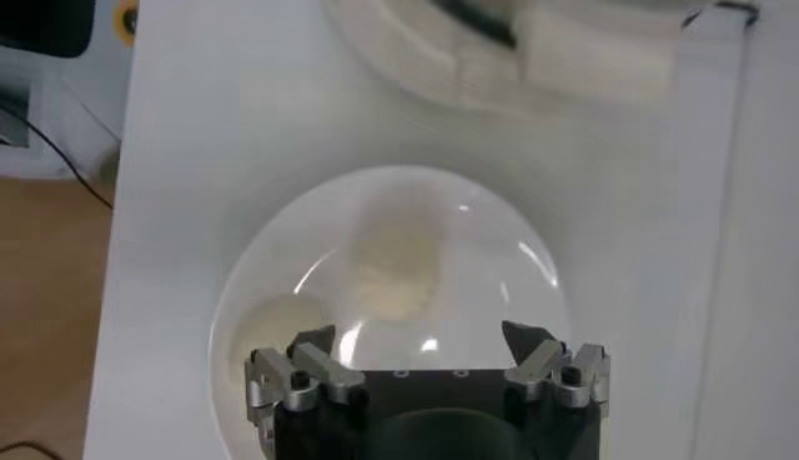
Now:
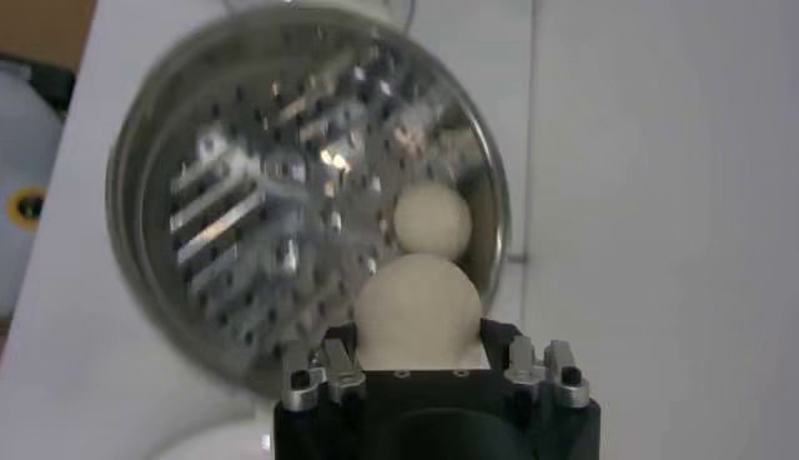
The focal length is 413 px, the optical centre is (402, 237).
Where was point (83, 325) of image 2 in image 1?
[215, 74]
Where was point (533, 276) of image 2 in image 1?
[759, 82]
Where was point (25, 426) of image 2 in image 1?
[165, 185]
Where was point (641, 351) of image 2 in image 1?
out of view
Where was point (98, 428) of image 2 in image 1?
[239, 199]
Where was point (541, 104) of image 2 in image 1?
out of view
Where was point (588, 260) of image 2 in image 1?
out of view
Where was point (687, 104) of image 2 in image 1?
out of view
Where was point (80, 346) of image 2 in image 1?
[214, 100]
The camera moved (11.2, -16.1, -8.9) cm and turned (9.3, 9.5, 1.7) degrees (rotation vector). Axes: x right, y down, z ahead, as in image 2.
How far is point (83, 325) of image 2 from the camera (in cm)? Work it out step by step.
In image 1: (215, 74)
Lens distortion: small
Without the rotation = (215, 74) rotated by (-9.3, -9.5, -1.7) degrees = (133, 143)
Parallax in y = 143 − 325 = -182 px
Pixels from centre = 143 − 237 = -94 px
Depth = (focal length × move down − pixels from centre × move ahead) / parallax = (413 × (-16.1) − (-94) × (-8.9)) / (-182) = (-6649.3 − 836.6) / (-182) = -7485.9 / (-182) = 41.1 cm
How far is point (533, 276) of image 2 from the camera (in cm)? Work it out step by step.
In image 1: (759, 82)
Lens distortion: small
Without the rotation = (759, 82) rotated by (-9.3, -9.5, -1.7) degrees = (639, 160)
Parallax in y = 160 − 276 = -116 px
Pixels from centre = 160 − 237 = -77 px
Depth = (focal length × move down − pixels from centre × move ahead) / parallax = (413 × (-16.1) − (-77) × (-8.9)) / (-116) = (-6649.3 − 685.3) / (-116) = -7334.6 / (-116) = 63.2 cm
